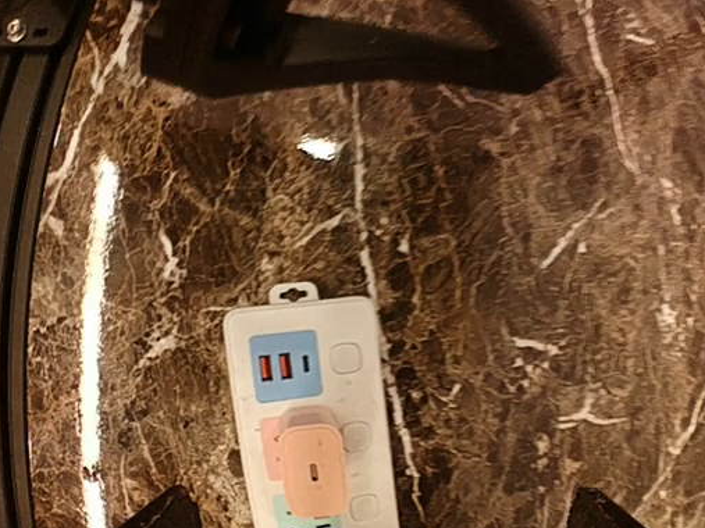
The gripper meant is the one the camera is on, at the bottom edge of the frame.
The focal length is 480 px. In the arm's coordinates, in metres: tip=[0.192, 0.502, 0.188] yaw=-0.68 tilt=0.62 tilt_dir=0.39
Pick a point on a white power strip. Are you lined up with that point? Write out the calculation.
White power strip: at (302, 356)
Spot straight below the gripper: (305, 424)
Error right in the image ~ 0.006 m
Error up in the image ~ 0.026 m
Image right, in the arm's axes = (cos(yaw), sin(yaw)) = (cos(-0.68), sin(-0.68)) = (0.778, -0.629)
Image up, in the arm's axes = (-sin(yaw), cos(yaw)) = (0.629, 0.778)
Move = error right * image right + error up * image up = 0.006 * (0.778, -0.629) + 0.026 * (0.629, 0.778) = (0.021, 0.016) m
Goal = tip + move = (0.192, 0.502) + (0.021, 0.016) = (0.213, 0.518) m
Length of the move = sqrt(0.021**2 + 0.016**2) = 0.026 m
Lined up (within 0.02 m)? 0.026 >= 0.02, so no
